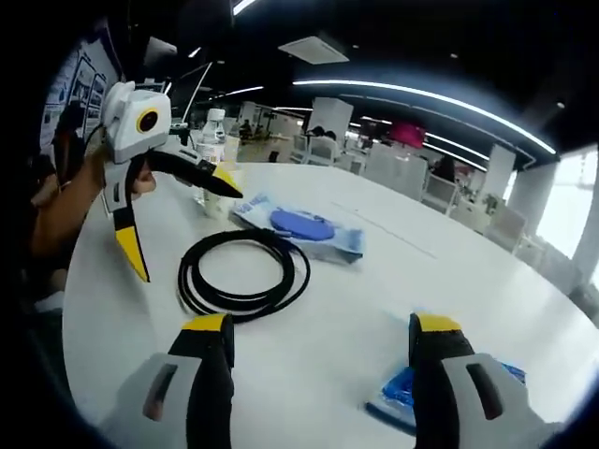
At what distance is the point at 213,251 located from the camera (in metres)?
0.231

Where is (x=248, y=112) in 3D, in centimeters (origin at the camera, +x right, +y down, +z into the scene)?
(-187.5, -308.0, 444.7)

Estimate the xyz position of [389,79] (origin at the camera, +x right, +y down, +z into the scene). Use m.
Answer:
(1.407, -2.933, 2.958)

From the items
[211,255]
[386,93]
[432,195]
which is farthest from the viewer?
[386,93]

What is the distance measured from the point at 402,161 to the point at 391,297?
1368 millimetres

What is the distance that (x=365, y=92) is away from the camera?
3997mm

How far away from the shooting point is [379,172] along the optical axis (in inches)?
54.97

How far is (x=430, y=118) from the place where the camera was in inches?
153.24

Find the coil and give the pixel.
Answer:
[301, 273]

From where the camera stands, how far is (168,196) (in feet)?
1.070

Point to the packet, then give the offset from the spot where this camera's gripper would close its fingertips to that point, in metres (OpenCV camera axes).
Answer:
(299,224), offset (-0.041, -0.060, 0.194)

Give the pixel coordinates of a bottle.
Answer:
(213,126)

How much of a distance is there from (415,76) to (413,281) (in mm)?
3896

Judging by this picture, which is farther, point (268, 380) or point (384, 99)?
point (384, 99)

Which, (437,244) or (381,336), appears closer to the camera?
(381,336)

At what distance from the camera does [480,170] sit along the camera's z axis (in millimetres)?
3785

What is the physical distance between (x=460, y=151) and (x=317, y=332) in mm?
5623

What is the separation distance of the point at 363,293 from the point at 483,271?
39.3cm

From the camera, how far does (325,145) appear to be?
2.919m

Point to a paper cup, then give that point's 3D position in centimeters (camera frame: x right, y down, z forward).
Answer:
(217, 205), at (-15.8, -3.5, 28.3)

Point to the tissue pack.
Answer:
[402,393]

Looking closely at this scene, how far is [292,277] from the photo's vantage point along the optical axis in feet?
0.697
